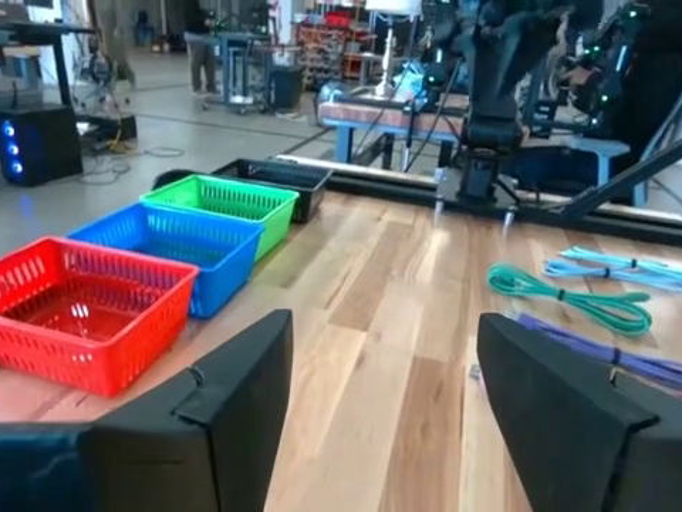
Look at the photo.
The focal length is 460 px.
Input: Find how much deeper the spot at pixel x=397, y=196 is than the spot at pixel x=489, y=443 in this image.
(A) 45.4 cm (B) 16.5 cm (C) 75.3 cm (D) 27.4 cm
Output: A
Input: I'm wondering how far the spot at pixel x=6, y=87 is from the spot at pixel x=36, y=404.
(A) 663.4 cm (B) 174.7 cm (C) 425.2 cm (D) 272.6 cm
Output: C
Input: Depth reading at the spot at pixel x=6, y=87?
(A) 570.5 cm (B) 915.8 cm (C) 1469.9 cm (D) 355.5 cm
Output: D
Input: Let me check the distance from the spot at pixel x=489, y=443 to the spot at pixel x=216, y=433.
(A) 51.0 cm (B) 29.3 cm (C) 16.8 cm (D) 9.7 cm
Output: B
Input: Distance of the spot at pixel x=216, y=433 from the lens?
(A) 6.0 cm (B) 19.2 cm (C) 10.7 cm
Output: A
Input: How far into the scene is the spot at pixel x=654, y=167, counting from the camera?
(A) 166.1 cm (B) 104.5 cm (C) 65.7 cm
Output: C
